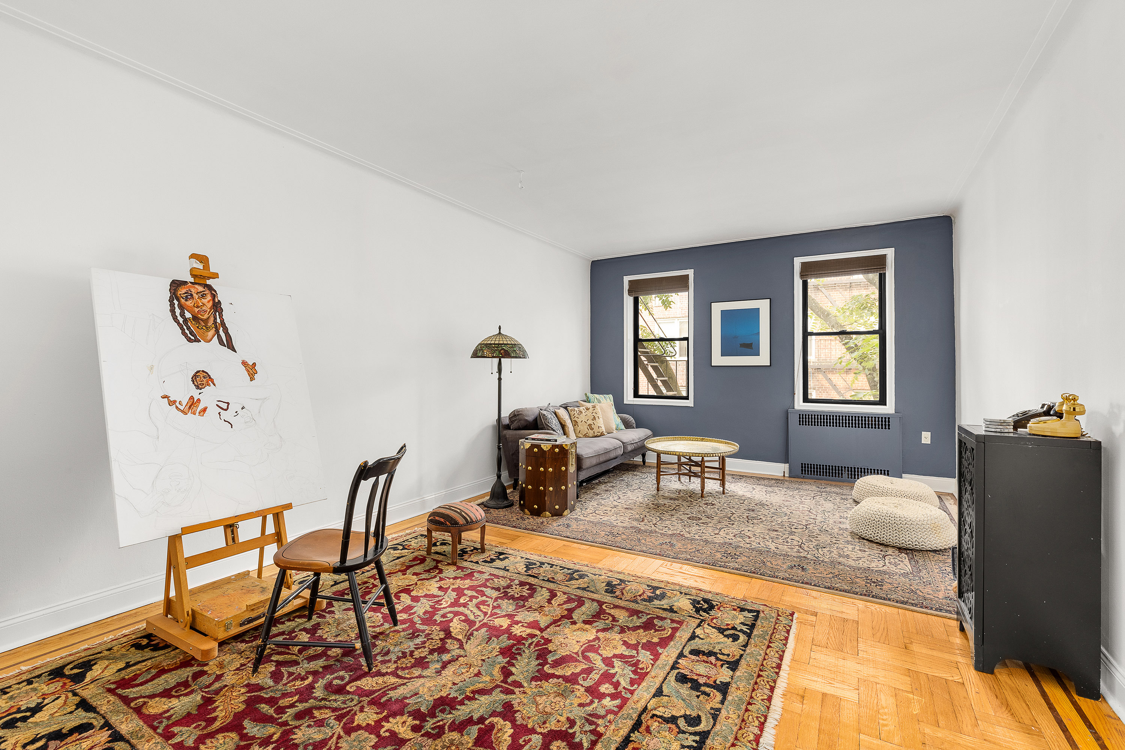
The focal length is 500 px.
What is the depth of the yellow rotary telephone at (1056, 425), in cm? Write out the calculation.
Edge pixels: (1027, 426), (1080, 426)
Physical size across the view ≈ 21.0 cm
Size in pixels = 1080 − 1027 = 53 px
Depth = focal length × physical size / size in pixels = 500 × 21.0 / 53 = 198.1 cm
